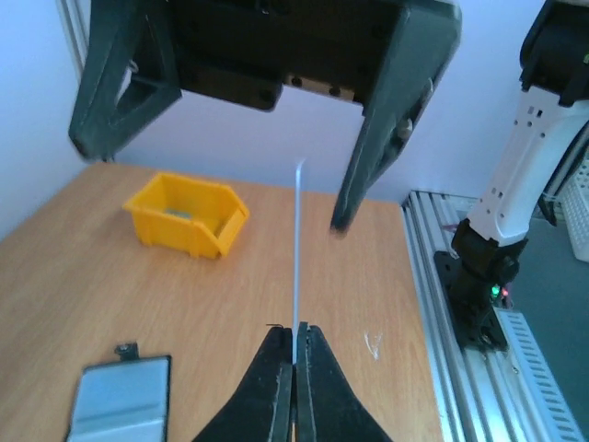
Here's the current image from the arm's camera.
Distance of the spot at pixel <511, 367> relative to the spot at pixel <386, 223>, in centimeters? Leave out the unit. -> 33.1
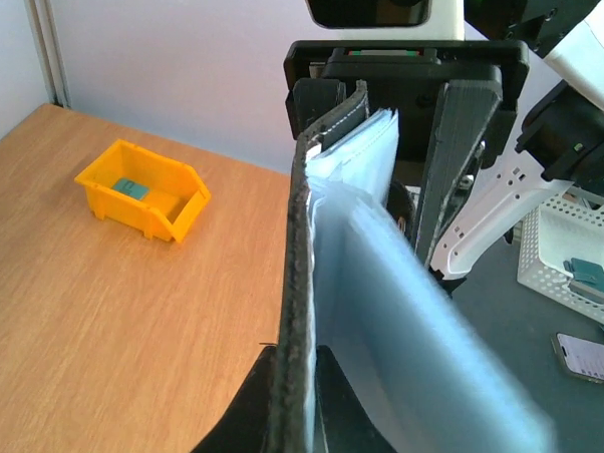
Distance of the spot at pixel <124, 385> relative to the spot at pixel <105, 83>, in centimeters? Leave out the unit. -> 59.9
